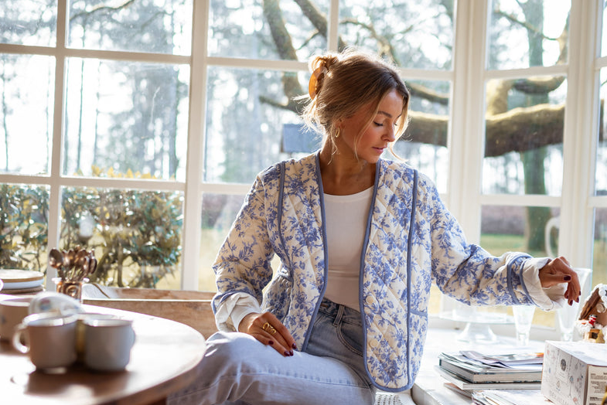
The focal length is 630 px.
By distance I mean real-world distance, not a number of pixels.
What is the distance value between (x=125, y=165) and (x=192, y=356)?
1900mm

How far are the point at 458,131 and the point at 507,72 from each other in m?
0.32

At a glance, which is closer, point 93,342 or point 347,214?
point 93,342

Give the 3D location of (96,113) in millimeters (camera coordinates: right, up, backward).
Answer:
(-913, 393, -2781)

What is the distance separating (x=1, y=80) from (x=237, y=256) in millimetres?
1579

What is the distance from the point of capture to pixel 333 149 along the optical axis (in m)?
1.95

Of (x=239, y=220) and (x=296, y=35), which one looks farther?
(x=296, y=35)

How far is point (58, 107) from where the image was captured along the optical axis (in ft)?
9.01

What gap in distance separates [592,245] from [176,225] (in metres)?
1.75

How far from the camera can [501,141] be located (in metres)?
2.83

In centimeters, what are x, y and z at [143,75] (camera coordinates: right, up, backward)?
(-71, 56, -279)

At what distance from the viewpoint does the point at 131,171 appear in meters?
2.78

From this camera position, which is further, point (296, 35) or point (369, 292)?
point (296, 35)

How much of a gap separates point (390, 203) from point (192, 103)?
1269 millimetres

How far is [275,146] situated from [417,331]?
1.30 m

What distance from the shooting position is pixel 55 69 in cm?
276

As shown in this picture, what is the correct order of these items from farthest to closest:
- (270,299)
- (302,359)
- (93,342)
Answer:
1. (270,299)
2. (302,359)
3. (93,342)

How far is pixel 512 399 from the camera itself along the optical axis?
175 centimetres

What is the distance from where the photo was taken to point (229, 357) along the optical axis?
143 cm

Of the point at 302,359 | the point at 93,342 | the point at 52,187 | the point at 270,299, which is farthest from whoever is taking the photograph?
the point at 52,187

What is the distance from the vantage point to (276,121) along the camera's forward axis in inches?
112

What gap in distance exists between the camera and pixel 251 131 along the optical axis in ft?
9.30

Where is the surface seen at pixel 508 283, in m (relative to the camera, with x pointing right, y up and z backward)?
(0.56, -0.22, -1.73)
